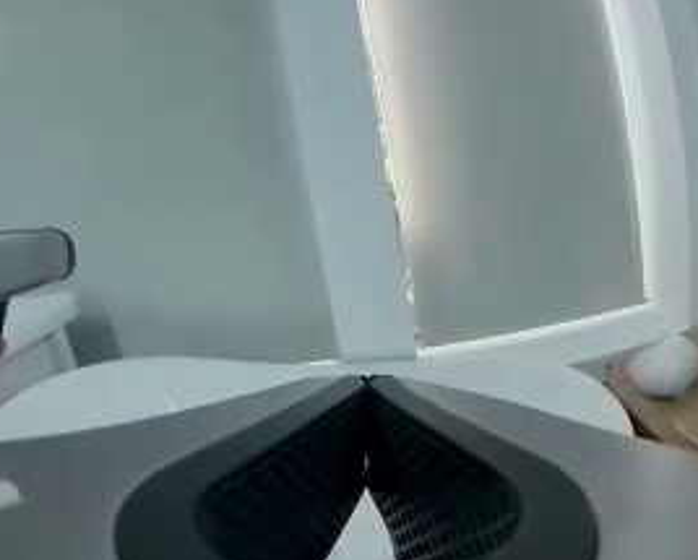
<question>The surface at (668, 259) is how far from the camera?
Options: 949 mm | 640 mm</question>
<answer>949 mm</answer>
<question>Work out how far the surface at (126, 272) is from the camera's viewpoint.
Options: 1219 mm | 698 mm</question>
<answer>1219 mm</answer>
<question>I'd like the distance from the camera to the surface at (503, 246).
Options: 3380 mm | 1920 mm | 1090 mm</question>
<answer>1090 mm</answer>
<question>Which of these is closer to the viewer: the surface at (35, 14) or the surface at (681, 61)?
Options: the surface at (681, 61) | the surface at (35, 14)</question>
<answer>the surface at (681, 61)</answer>
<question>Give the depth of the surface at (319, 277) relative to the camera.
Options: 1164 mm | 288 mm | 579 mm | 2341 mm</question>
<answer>1164 mm</answer>
